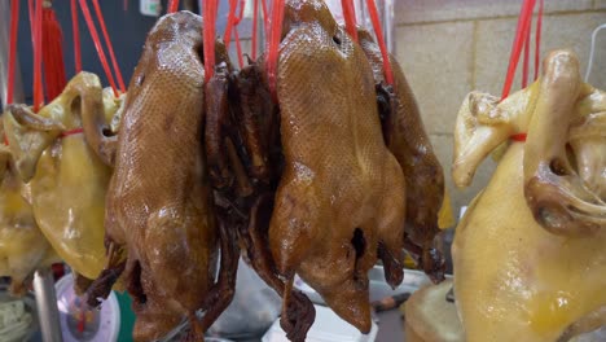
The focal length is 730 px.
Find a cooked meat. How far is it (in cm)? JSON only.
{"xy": [409, 161], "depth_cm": 95.8}
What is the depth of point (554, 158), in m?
0.84
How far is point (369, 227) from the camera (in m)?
0.84
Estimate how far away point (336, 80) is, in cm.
84.5
